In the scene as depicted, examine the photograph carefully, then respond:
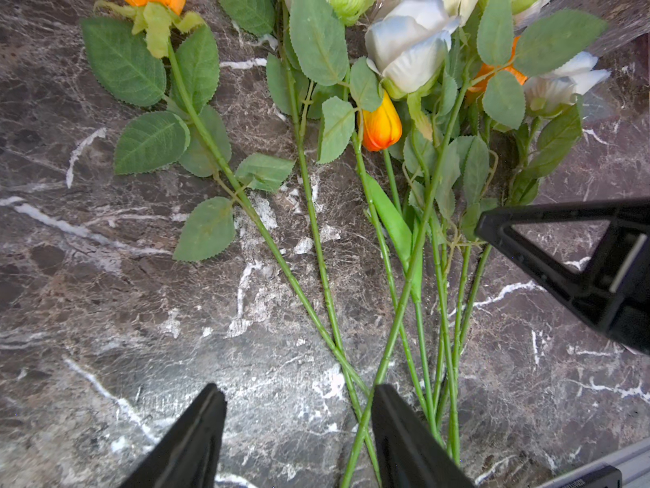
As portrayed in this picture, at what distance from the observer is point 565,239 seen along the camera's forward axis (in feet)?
1.265

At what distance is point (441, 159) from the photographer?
0.236 m

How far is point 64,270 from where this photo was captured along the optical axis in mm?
153

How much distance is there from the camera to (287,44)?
0.198 m

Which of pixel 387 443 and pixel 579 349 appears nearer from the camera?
pixel 387 443

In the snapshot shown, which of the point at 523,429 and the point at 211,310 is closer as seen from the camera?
the point at 211,310

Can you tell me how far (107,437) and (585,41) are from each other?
1.452 ft

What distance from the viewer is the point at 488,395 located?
317mm

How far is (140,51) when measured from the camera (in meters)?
0.163

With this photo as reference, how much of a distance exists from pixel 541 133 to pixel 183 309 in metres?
0.399

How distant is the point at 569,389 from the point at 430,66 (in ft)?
1.360

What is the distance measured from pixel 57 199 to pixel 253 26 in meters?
0.178

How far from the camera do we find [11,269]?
0.142 meters

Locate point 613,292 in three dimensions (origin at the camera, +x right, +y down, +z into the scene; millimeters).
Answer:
(142, 22, 150)

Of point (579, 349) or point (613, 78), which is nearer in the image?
point (579, 349)

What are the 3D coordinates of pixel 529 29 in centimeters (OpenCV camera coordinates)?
(17.3, -17.1, 25.1)

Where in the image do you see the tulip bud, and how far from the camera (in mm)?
[381, 122], 224 mm

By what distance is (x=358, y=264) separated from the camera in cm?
24.7
